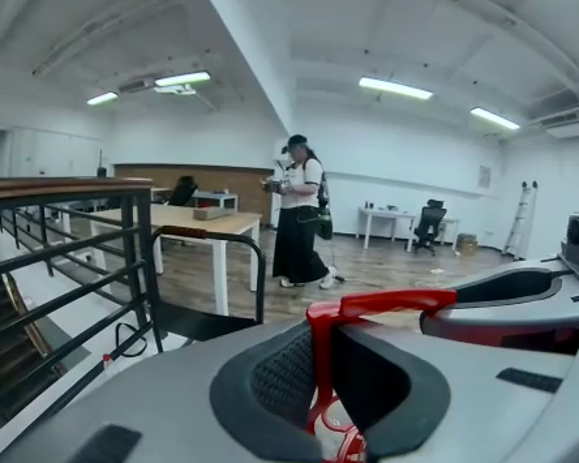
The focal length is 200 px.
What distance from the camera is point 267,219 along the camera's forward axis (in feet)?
15.34

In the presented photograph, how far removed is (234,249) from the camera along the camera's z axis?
10.000 ft

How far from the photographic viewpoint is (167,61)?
275.2 centimetres

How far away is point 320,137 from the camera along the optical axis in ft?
13.08

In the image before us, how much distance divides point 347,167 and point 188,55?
3909 mm

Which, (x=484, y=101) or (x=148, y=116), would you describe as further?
(x=148, y=116)

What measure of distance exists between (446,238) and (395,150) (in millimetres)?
2575

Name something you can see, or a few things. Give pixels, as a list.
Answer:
- red handle (395, 303)

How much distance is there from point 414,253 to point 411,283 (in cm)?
154.2

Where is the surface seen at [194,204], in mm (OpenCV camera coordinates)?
(-2204, -606, 4401)

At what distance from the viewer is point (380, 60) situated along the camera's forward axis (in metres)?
2.34

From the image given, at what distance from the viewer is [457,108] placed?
2.89m

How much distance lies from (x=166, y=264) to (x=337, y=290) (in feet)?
6.76

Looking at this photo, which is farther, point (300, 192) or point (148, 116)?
point (148, 116)

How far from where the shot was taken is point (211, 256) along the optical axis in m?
2.71

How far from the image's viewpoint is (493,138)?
10.271ft

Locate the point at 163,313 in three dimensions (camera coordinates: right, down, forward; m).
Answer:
(-0.528, 0.346, 0.745)

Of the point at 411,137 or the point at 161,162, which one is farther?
the point at 161,162
